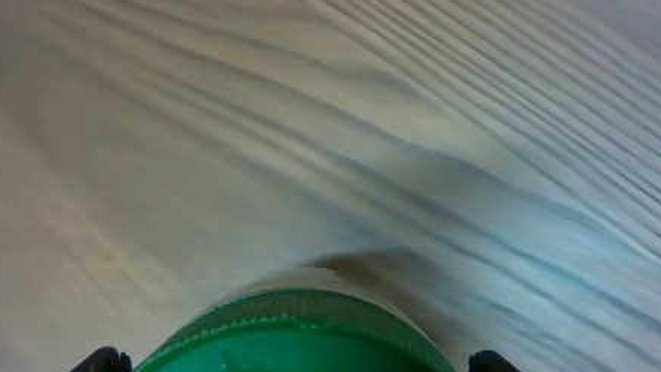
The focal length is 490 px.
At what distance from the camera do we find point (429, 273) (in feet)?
0.560

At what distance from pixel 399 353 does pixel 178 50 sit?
0.573 feet

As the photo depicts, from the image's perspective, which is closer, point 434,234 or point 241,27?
point 434,234

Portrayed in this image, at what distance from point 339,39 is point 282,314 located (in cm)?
14.4

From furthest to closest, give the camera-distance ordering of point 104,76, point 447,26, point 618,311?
point 104,76 > point 447,26 > point 618,311

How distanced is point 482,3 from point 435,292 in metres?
0.106

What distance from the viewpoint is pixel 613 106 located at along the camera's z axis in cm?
16.8

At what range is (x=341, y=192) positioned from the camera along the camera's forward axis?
0.181 metres

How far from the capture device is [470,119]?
17.6 centimetres

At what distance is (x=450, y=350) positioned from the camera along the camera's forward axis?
0.166 metres

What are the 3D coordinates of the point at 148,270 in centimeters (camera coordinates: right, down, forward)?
(-7.2, 3.4, 19.0)

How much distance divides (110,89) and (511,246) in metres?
0.171

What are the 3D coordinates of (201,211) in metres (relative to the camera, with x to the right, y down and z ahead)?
(-0.051, 0.010, 0.190)

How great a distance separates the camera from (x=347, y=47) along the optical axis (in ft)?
0.619

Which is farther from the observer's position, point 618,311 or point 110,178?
point 110,178

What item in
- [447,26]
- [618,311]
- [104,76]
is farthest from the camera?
[104,76]

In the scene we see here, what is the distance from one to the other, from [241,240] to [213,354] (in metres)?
0.123

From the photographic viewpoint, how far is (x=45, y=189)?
204 millimetres

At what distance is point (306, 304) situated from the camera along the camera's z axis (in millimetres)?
73

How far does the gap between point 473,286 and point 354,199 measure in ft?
0.168

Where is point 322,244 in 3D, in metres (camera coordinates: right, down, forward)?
(-0.003, 0.022, 0.179)

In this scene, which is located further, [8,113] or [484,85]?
[8,113]

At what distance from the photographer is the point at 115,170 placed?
19.9 cm
